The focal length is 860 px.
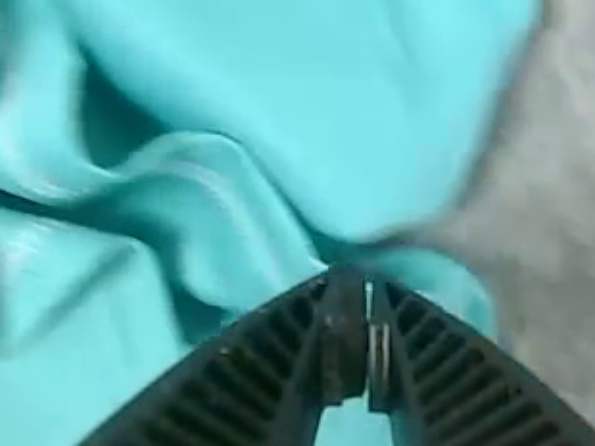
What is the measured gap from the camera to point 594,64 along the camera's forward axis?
22.6cm

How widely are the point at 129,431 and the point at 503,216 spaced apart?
154 millimetres

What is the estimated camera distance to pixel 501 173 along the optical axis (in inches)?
9.03

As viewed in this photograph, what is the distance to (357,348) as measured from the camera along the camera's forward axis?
0.12 metres

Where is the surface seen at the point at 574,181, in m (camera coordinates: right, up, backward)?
(0.076, 0.011, -0.231)

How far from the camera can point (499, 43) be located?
7.86 inches

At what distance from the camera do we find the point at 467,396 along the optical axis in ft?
0.34

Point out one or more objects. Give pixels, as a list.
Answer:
- teal shirt [139, 18]

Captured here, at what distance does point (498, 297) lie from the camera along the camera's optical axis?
23.5 cm

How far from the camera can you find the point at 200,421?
100 millimetres

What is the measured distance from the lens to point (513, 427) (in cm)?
9.8

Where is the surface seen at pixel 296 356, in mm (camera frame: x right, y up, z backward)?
(0, -17, -114)
